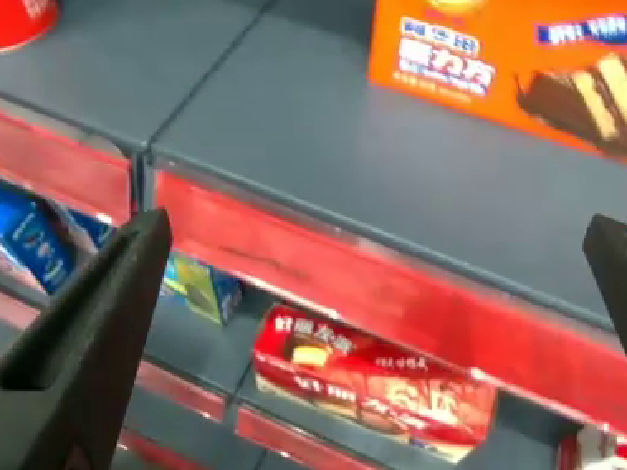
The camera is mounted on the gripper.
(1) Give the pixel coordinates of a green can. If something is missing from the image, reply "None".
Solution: None
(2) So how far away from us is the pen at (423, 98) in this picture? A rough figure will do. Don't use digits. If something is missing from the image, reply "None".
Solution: None
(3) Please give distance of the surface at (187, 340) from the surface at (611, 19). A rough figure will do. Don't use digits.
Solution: Fifty-seven centimetres
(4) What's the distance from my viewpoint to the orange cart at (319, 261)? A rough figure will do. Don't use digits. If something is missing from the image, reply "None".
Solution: None
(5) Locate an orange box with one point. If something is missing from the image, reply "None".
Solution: (594, 55)
